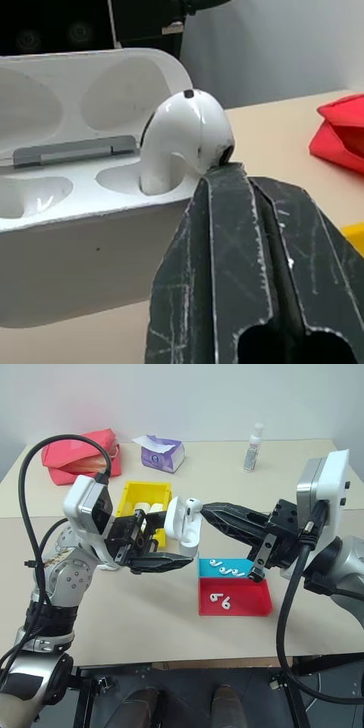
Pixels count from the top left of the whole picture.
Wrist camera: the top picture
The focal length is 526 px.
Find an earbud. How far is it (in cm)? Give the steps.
Position in the image: (183, 140)
Opposite edges: (161, 105), (193, 173)
Span in the image = sqrt((193 - 161)**2 + (173 - 105)**2) = 75 px
Physical span ~ 1.5 cm
Distance from the camera = focal length * physical span / span in the image = 526 * 1.5 / 75 = 10.5 cm
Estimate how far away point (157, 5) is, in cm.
19.9
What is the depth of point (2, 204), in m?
0.136
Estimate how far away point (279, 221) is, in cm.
7.3
